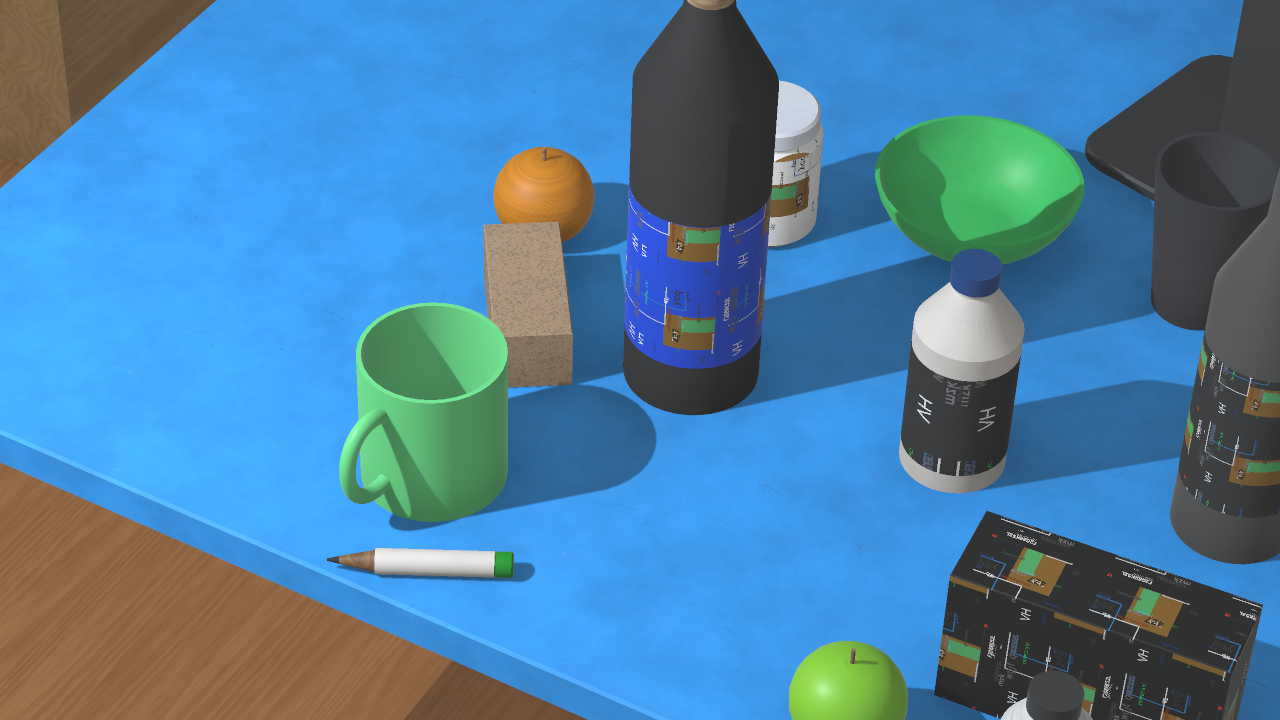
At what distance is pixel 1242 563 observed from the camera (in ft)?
6.38

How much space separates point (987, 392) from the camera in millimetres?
1931

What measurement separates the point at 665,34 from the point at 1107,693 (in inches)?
18.23

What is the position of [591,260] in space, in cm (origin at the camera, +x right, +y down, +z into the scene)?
(-3.3, -6.7, 214.4)

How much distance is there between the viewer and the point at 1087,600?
177.9 cm

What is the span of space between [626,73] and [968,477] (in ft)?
1.57

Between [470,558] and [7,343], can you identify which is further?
[7,343]

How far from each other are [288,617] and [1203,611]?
1.25 m

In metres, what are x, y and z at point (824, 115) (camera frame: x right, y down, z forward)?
(0.131, -0.174, 2.270)

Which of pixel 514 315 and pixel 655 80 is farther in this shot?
pixel 514 315

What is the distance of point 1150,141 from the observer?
7.356 feet

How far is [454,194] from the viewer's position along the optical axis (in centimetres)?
219.2

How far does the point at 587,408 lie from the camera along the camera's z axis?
203.4cm

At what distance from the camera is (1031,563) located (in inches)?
70.85

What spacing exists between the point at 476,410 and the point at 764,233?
0.702ft

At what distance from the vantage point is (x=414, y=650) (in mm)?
2828

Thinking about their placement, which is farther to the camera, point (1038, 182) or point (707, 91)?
point (1038, 182)
